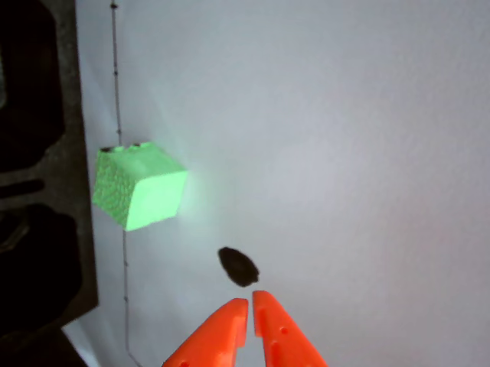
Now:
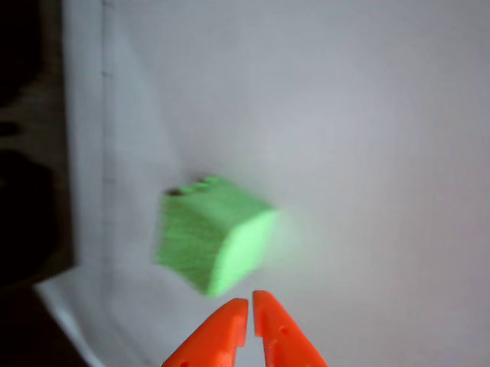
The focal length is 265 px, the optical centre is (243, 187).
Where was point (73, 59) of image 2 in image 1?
[90, 119]
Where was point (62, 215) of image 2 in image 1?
[84, 259]
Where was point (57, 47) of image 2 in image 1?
[75, 109]
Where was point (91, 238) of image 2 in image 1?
[111, 279]
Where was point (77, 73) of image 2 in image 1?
[94, 131]
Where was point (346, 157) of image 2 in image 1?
[333, 201]
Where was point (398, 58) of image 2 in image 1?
[368, 115]
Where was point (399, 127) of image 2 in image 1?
[376, 174]
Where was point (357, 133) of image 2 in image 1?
[340, 180]
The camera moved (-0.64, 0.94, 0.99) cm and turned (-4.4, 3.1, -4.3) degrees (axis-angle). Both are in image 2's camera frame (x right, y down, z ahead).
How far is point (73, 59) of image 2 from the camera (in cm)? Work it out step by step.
Match in image 1: (90, 119)
Lens distortion: small
With the camera's turn undone = (90, 119) rotated by (4.4, -3.1, 4.3) degrees = (73, 81)
Parallax in y = 81 - 59 = 22 px
Pixels from centre = 81 - 187 = -106 px
Depth = (focal length · move down - pixels from centre · move ahead) / parallax = (265 · 0.94 - (-106) · 0.99) / 22 = (249.1 - (-104.94)) / 22 = 354.04 / 22 = 16.1 cm
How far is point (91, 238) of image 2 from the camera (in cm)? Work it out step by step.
Match in image 1: (111, 279)
Lens distortion: small
With the camera's turn undone = (111, 279) rotated by (4.4, -3.1, 4.3) degrees = (90, 248)
Parallax in y = 248 - 238 = 10 px
Pixels from centre = 248 - 187 = 61 px
Depth = (focal length · move down - pixels from centre · move ahead) / parallax = (265 · 0.94 - 61 · 0.99) / 10 = (249.1 - 60.39) / 10 = 188.71 / 10 = 18.9 cm
